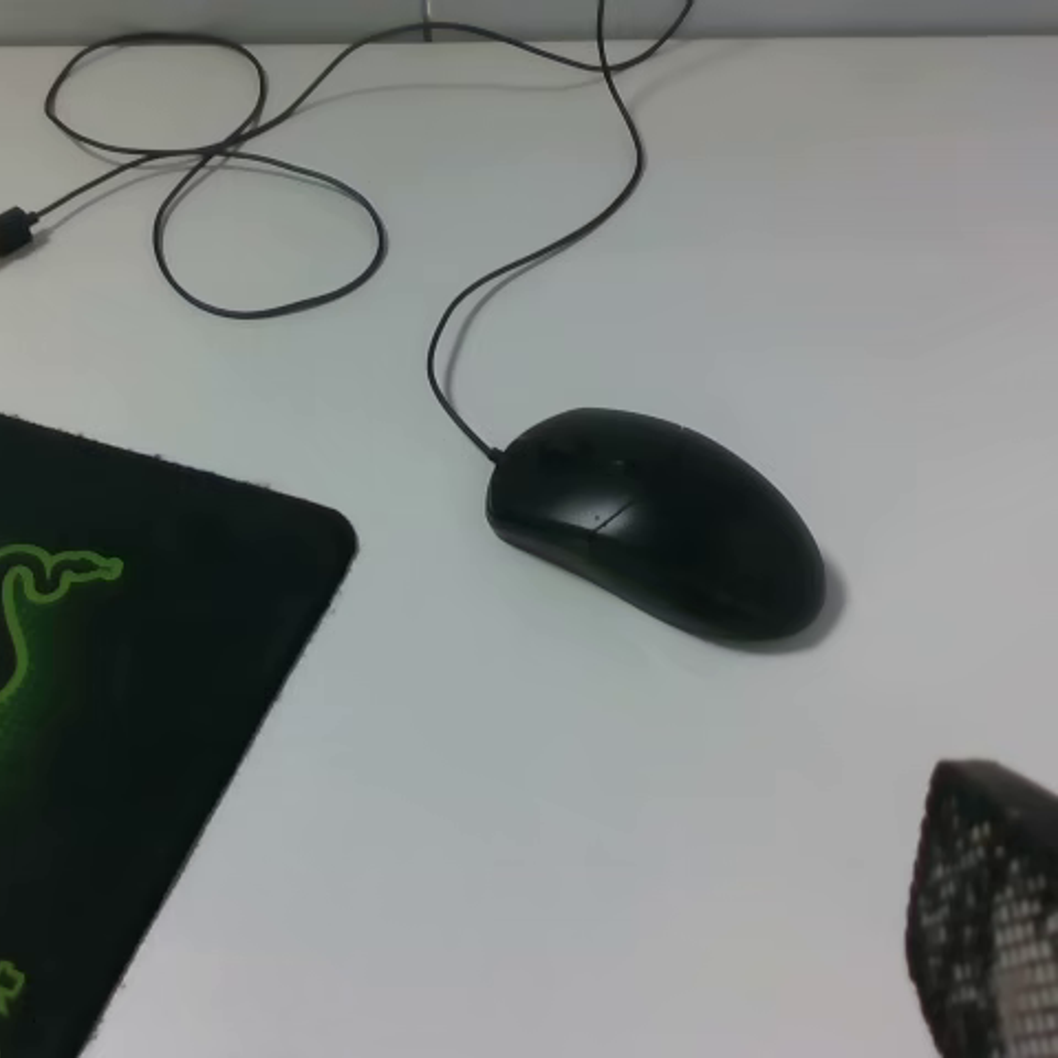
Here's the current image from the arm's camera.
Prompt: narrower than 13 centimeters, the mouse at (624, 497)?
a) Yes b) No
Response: a) Yes

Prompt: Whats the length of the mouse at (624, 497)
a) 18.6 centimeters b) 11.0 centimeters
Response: b) 11.0 centimeters

